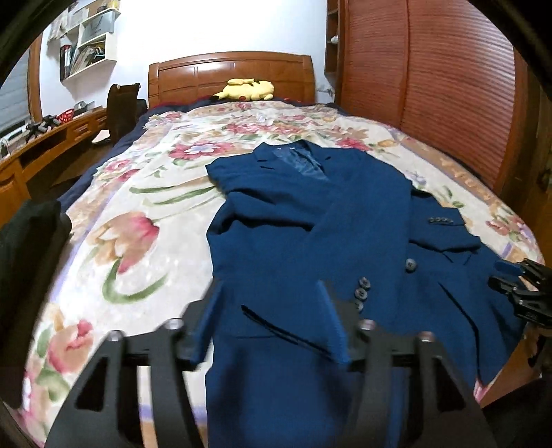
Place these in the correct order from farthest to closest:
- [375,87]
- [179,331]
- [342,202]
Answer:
[375,87], [342,202], [179,331]

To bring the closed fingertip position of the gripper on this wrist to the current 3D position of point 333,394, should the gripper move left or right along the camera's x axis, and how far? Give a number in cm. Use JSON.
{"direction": "right", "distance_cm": 4.5}

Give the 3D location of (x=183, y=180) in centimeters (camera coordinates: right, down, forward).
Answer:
(-18.6, -11.1, 42.2)

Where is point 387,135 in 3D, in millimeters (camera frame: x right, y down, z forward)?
(480, -394, 710)

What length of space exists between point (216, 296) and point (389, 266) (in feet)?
0.646

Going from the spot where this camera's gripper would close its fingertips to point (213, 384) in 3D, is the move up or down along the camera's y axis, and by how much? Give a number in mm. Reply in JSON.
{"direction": "down", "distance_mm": 73}

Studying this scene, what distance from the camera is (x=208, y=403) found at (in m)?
0.107

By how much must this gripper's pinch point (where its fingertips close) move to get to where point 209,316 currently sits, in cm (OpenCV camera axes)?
(-2.5, 0.0, -5.0)

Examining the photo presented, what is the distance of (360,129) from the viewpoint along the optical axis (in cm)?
80.9

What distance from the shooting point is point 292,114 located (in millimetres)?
1118

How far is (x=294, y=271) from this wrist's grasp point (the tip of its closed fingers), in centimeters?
9.6

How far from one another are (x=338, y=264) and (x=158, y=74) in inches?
74.81

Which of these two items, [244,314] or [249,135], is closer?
[244,314]

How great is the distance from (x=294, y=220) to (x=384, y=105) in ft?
3.977

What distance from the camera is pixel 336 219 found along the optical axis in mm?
279

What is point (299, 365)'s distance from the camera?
0.136 meters

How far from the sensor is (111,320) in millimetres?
169

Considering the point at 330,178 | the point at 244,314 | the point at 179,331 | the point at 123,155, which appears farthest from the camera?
the point at 123,155

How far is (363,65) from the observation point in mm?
1014

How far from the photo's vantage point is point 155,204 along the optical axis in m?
0.350

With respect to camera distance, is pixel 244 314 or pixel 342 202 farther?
pixel 342 202

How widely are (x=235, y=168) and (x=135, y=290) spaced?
0.984ft

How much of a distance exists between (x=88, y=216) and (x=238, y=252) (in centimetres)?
35.4

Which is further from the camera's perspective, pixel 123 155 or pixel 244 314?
pixel 123 155

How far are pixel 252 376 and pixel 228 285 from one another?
0.331 feet

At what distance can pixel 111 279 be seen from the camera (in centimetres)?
21.5

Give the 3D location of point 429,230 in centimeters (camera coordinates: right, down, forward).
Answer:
(25.8, -0.2, 27.5)
